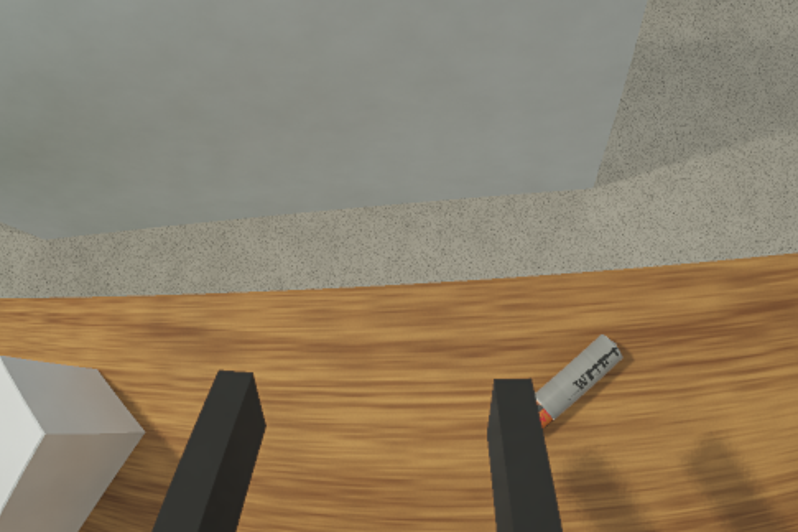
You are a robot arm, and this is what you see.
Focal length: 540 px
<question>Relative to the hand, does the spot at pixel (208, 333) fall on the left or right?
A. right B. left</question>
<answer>B</answer>
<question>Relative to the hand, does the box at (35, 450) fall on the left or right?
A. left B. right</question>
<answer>A</answer>
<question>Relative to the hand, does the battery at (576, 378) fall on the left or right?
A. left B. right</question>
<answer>B</answer>
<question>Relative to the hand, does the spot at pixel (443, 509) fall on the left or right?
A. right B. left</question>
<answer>A</answer>
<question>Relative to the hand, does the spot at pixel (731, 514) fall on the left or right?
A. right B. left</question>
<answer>A</answer>
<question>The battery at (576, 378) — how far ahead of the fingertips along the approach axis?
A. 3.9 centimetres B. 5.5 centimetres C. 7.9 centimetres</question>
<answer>C</answer>
